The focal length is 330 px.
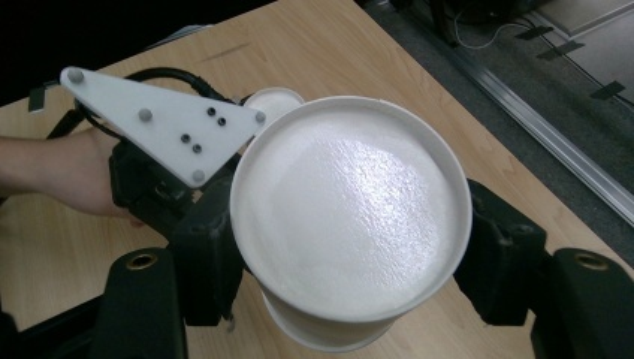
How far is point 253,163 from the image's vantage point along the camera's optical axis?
0.083 metres

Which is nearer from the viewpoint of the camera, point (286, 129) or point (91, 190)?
point (286, 129)

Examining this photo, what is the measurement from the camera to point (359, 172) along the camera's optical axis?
0.083 m

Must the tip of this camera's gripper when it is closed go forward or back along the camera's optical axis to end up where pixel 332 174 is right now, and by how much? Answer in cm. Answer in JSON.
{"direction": "back", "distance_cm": 3.0}

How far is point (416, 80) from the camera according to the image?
1.552 feet

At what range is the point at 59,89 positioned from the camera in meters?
0.491

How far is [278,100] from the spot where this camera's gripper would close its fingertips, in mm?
180

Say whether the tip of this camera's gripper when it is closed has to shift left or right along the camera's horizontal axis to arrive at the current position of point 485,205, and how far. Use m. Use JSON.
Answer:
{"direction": "right", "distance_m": 0.032}

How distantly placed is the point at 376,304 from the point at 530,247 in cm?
3.4

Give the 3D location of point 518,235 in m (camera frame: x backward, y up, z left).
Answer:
(-0.067, -0.012, -0.042)

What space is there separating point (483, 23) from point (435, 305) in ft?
4.823

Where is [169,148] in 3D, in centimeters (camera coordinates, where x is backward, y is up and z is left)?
(-16.2, 1.5, 7.3)

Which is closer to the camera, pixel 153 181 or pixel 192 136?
pixel 192 136

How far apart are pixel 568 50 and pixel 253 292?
5.318ft

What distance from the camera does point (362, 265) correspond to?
7.3cm

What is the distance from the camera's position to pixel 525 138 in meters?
1.145

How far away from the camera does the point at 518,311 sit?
0.239ft

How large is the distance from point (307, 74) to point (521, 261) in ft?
1.497

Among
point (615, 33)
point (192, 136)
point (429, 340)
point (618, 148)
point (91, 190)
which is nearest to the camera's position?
point (192, 136)

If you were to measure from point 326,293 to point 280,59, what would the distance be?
0.485 meters

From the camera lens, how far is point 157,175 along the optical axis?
206mm

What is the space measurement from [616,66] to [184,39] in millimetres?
1608

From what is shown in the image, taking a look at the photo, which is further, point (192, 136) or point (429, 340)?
point (429, 340)

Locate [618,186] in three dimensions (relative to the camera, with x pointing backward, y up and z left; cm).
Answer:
(-103.8, -2.3, -97.1)

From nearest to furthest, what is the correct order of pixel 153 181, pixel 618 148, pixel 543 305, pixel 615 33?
pixel 543 305 < pixel 153 181 < pixel 618 148 < pixel 615 33

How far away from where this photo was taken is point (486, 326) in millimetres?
320

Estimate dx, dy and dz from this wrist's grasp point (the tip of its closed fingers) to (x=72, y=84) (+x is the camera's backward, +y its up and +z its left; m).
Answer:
(-0.033, 0.049, 0.119)
